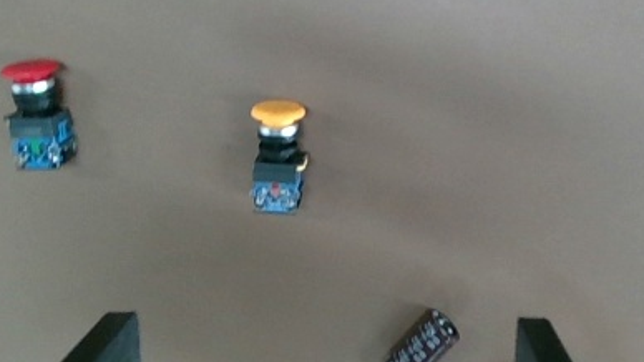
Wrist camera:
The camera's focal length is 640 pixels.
As the wrist camera sees it, which direction, left or right, takes the gripper away from contact with the yellow button at [278, 113]?
=> right
If a cloth is pulled across the picture starting from the right edge, which gets covered first: the red button at [24, 72] or the yellow button at [278, 113]?
=> the yellow button
Going by the picture, should the red button at [24, 72] be shifted left or right to make it less off-centre?
=> right
